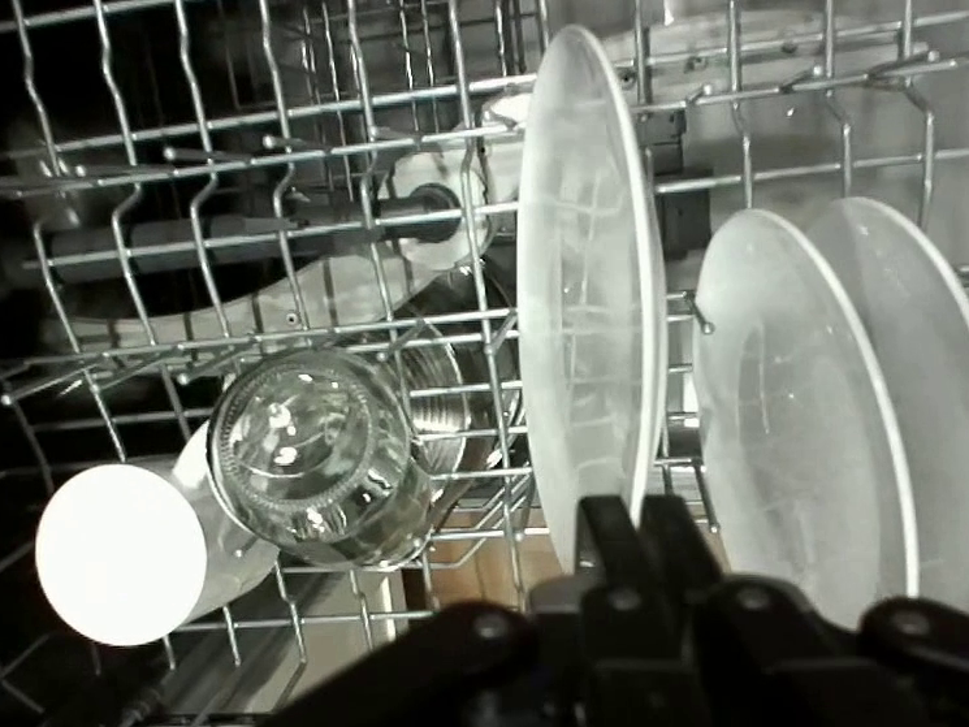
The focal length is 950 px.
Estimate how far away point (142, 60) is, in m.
0.488
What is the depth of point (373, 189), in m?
0.473
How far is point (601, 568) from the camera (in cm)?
13.9
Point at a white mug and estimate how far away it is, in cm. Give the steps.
Location: (120, 555)
Endpoints: (105, 465), (187, 622)
Size in pixels = √((187 - 105)² + (622 - 465)²) = 177 px
Actual size ≈ 7.8 cm
Distance = focal length · actual size / size in pixels = 950 · 7.8 / 177 = 41.9 cm
